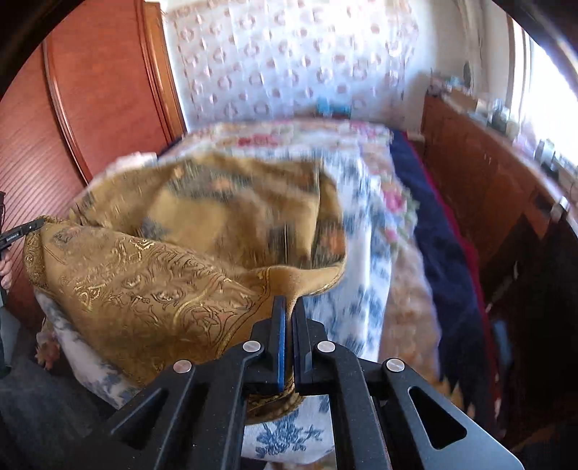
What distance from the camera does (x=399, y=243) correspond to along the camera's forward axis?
0.567 m

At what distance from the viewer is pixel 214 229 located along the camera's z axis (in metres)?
0.263

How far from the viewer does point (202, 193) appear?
307 mm

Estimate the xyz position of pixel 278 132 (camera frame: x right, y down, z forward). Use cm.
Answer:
(-4.5, -68.5, 119.8)

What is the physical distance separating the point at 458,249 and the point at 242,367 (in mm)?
679

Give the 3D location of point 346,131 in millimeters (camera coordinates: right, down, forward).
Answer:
(355, -696, 1164)

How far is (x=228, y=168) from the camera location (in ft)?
1.118

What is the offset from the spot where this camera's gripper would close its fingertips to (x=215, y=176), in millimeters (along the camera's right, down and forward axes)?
(-111, -150, 199)

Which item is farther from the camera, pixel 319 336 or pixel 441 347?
pixel 441 347

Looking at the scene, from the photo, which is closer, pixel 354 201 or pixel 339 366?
pixel 339 366

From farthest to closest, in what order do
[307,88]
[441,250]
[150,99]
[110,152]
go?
[307,88] → [150,99] → [110,152] → [441,250]

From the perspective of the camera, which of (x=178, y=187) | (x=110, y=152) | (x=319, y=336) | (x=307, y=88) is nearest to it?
(x=319, y=336)

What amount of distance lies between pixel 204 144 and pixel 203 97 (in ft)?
3.623

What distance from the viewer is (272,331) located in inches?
3.50

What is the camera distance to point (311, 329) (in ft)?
0.304

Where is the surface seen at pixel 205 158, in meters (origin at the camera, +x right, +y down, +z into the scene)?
(-0.141, -0.160, 0.358)

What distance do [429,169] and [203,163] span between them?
1910 mm

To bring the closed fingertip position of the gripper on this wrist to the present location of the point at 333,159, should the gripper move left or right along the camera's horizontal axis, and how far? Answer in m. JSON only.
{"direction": "right", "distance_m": 0.092}

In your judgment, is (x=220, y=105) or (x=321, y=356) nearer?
(x=321, y=356)

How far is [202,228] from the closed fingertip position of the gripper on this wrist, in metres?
0.181

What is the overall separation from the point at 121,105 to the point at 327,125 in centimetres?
122.3

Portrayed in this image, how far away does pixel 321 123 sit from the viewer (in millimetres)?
1248

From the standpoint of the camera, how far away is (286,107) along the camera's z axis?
178.7 cm

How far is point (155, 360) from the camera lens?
127mm

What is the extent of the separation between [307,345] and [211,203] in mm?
256

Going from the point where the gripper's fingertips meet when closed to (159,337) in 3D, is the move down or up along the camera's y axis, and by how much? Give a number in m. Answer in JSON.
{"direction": "down", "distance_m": 0.022}

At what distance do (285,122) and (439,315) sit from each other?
4.453 ft
